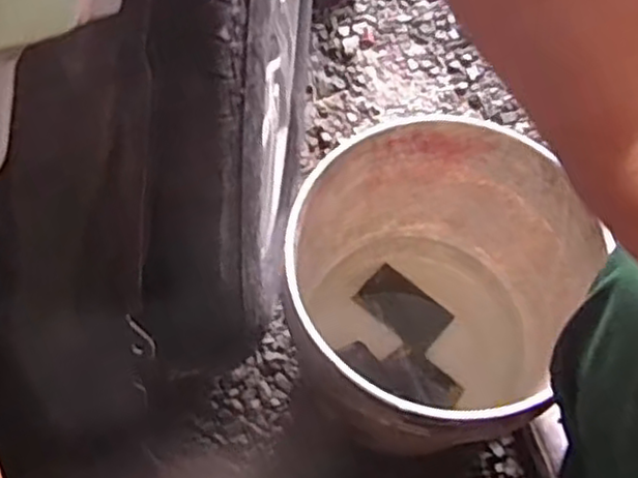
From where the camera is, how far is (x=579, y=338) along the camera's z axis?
52.0cm

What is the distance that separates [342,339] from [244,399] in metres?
0.141

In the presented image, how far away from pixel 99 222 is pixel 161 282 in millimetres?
127

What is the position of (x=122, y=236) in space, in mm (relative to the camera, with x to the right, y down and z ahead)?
(-102, -1, 383)

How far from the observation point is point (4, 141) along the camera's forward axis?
0.293 meters

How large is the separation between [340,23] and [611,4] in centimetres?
89.8

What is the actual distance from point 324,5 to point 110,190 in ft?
2.775

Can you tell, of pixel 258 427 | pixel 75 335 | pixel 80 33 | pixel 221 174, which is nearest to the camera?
pixel 80 33

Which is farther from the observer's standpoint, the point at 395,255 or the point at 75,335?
the point at 395,255

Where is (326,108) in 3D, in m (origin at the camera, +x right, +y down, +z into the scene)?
(0.011, -0.192, 1.077)

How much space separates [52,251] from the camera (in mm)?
374

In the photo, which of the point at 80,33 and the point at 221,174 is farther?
the point at 221,174

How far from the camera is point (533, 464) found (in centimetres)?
86.5

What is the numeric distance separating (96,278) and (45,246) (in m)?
0.035

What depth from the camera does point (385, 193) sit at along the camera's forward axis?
2.665 feet

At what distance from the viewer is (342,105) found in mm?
1081

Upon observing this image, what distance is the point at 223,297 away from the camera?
21.52 inches

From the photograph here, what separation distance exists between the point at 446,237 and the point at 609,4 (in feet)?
2.077

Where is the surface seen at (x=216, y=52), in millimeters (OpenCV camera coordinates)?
(-61, -112, 442)

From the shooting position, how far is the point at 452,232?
34.73 inches

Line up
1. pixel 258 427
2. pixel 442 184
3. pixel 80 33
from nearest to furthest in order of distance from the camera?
pixel 80 33, pixel 442 184, pixel 258 427

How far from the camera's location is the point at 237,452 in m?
0.875

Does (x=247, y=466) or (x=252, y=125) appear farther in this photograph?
(x=247, y=466)
